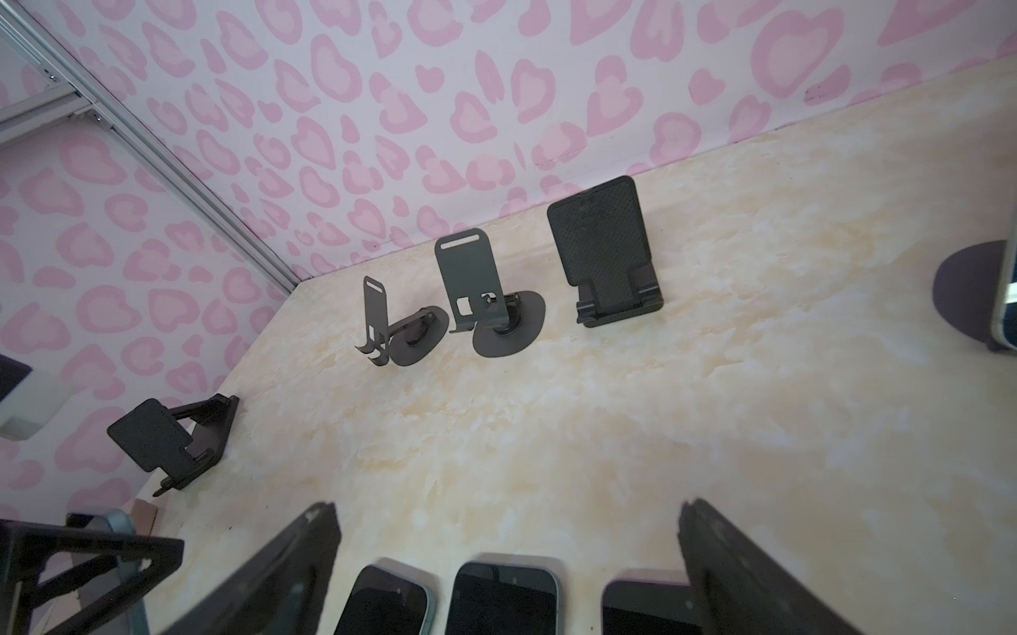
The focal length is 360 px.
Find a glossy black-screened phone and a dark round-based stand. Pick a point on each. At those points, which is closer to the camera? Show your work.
Glossy black-screened phone: pixel (641, 607), depth ≈ 17.9 cm
Dark round-based stand: pixel (496, 342), depth ≈ 36.3 cm
Compare the depths: 17.9 < 36.3
Answer: glossy black-screened phone
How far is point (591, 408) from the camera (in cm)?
27.0
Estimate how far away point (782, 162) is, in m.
0.342
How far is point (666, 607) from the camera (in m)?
0.174
